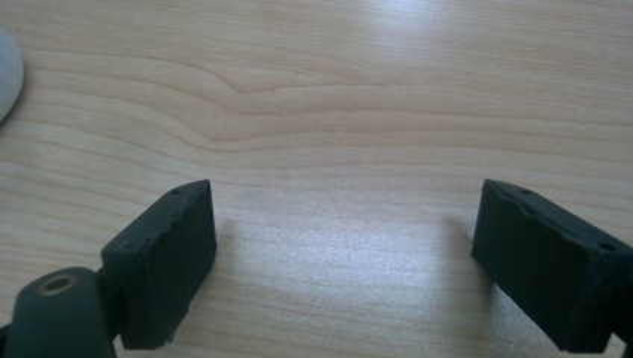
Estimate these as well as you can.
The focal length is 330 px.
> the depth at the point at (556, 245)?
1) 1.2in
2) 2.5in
2) 2.5in
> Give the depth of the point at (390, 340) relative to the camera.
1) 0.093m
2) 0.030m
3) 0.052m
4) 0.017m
1) 0.093m
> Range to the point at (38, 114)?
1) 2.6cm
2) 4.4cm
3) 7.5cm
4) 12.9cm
4) 12.9cm
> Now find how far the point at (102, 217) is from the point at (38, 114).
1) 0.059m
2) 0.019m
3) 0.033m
1) 0.059m
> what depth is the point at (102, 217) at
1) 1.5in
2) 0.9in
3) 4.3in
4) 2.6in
3) 4.3in
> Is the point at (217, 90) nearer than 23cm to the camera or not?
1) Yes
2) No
1) Yes
